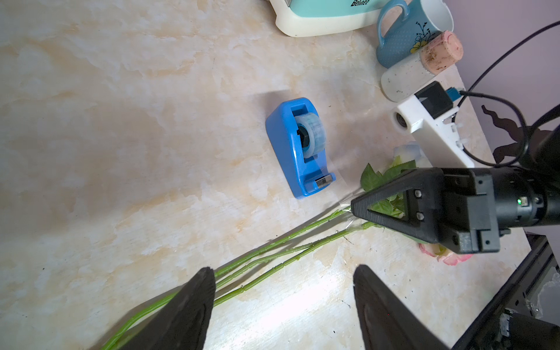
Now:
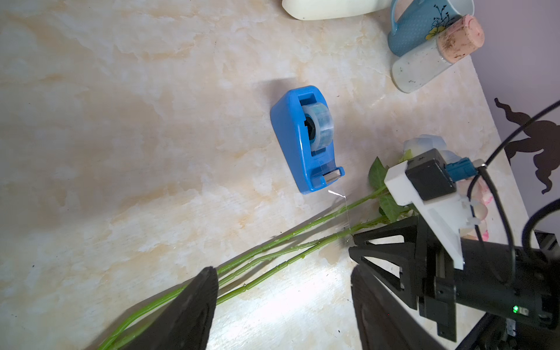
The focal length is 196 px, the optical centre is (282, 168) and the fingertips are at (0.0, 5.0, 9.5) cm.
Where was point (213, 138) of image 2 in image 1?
[212, 147]
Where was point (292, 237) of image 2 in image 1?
[288, 241]
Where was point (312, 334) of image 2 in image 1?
[308, 335]
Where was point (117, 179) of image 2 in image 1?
[121, 186]
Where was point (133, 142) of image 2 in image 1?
[137, 152]
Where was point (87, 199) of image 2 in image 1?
[94, 205]
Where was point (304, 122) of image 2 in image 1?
[296, 131]
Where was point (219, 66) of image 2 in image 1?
[218, 80]
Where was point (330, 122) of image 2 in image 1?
[322, 131]
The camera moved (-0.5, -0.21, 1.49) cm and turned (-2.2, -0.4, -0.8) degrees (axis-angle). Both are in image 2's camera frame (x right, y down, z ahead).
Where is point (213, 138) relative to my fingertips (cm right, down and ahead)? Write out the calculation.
Same point in image 1: (212, 147)
Lens distortion: small
Without the rotation = (212, 147) rotated by (2.2, 0.4, 0.8) degrees = (214, 138)
Shift in x = 214 - 213 = 1 px, too small to triangulate
Estimated depth ~ 22.7 cm
Right of the camera ~ -8.0 cm
Down from the camera ~ -3.2 cm
Offset = (right, down, depth) - fingertips = (-8.0, -3.2, 22.7) - (0.0, 5.0, 9.5) = (-8.0, -8.2, 13.2) cm
Would closing now pinch that exact spot? no
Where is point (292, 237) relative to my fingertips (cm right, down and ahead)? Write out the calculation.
Same point in image 1: (288, 241)
Lens distortion: small
Without the rotation = (288, 241) rotated by (2.2, 0.4, 0.8) degrees = (288, 233)
Shift in x = 288 - 292 = -4 px, too small to triangulate
Estimated depth ~ 24.4 cm
Right of the camera ~ 1.3 cm
Down from the camera ~ 8.2 cm
Offset = (right, down, depth) - fingertips = (1.3, 8.2, 24.4) - (0.0, 5.0, 9.5) = (1.3, 3.2, 14.9) cm
Would closing now pinch that exact spot? no
